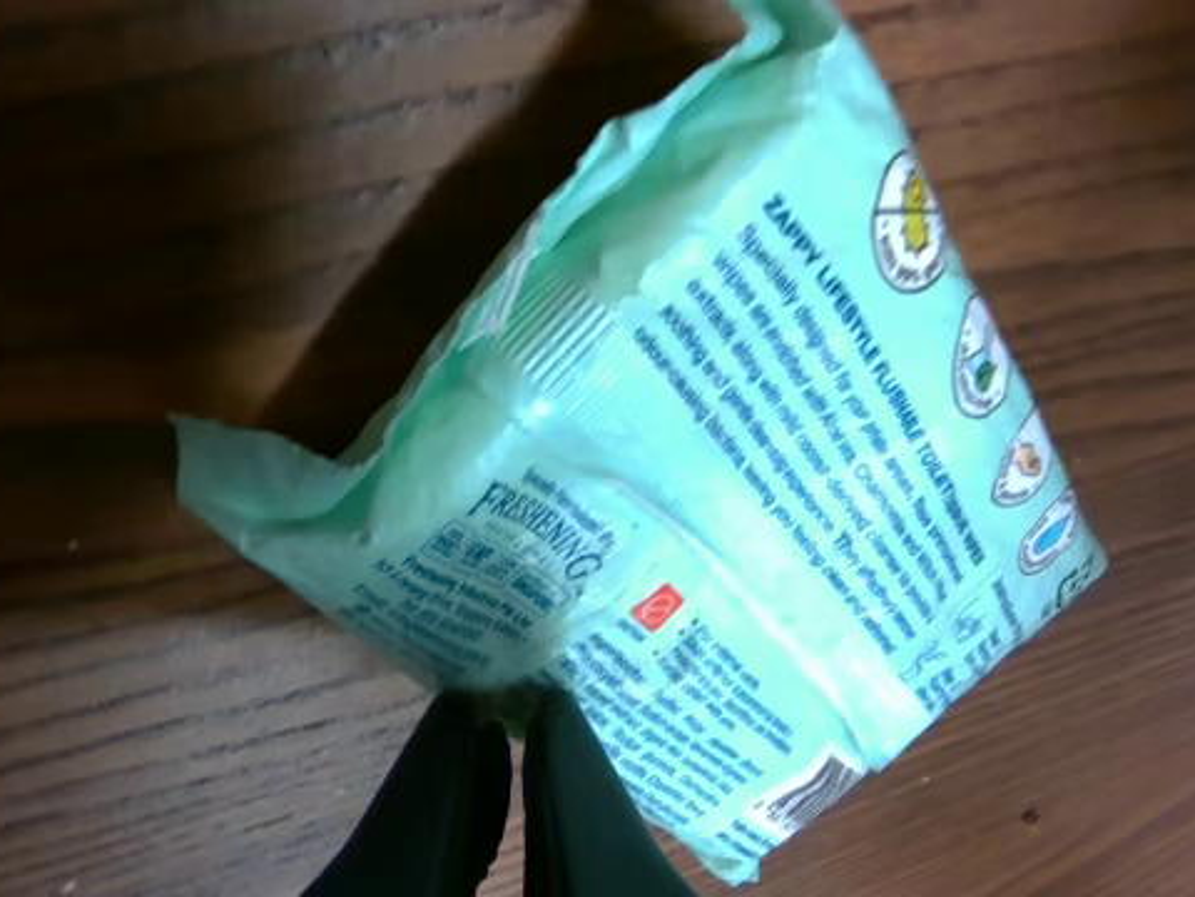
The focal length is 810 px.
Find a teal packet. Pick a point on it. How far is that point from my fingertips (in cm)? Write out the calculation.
Where the fingertips would meet: at (479, 735), depth ≈ 9.5 cm
Teal packet: at (695, 502), depth ≈ 8.2 cm
Ahead = object depth - fingertip depth = 8.2 - 9.5 = -1.3 cm
Right of the fingertips ≈ 2.2 cm
Down from the fingertips ≈ -2.8 cm
Distance = √(ahead² + right² + down²) = √((-1.3)² + 2.2² + (-2.8)²) = 3.8 cm
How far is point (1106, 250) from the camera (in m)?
0.127
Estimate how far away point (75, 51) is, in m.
0.071
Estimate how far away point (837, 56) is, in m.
0.072
